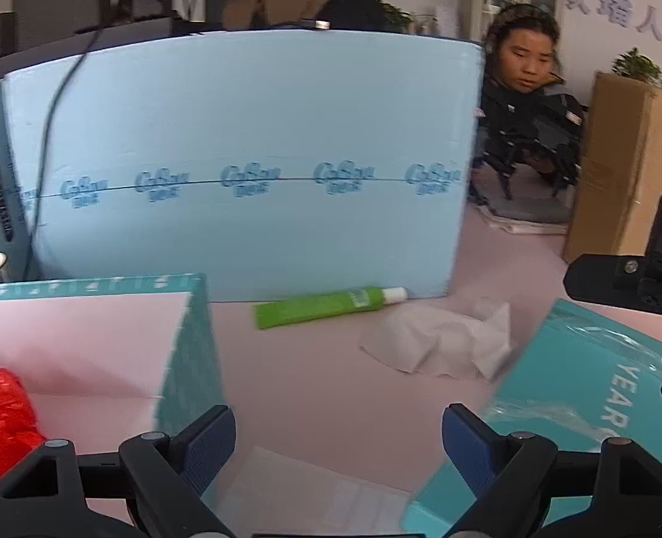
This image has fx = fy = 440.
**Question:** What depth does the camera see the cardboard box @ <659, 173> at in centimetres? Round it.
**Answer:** Approx. 40 cm

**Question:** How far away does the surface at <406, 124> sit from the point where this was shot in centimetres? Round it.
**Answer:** Approx. 38 cm

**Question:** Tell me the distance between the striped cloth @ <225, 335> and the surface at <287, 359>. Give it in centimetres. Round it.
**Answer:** Not in frame

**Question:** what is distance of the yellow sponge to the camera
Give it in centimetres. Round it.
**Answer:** No yellow sponge visible

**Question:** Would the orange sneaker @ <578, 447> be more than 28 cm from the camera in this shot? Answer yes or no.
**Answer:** Not in this picture

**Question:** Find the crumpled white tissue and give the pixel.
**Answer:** <440, 342>

